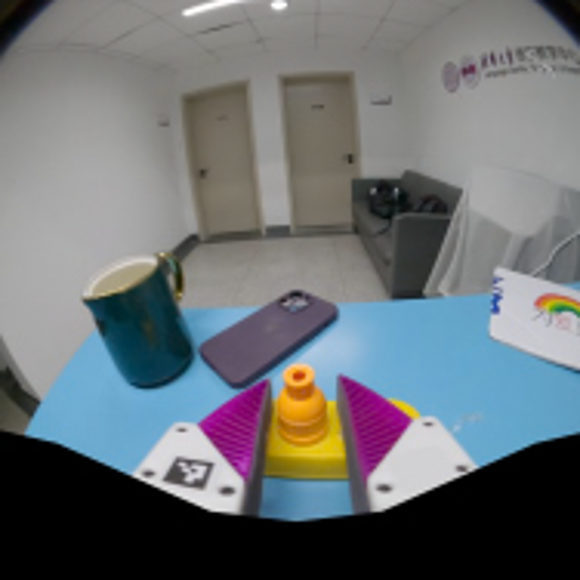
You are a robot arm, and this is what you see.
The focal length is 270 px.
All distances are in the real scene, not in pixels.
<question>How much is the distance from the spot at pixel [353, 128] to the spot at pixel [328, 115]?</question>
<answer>1 foot</answer>
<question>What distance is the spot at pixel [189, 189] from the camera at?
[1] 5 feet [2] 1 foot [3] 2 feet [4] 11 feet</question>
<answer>4</answer>
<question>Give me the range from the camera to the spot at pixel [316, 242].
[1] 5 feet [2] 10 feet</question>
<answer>2</answer>
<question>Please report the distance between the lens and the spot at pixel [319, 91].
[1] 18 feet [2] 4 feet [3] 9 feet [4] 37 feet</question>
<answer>3</answer>
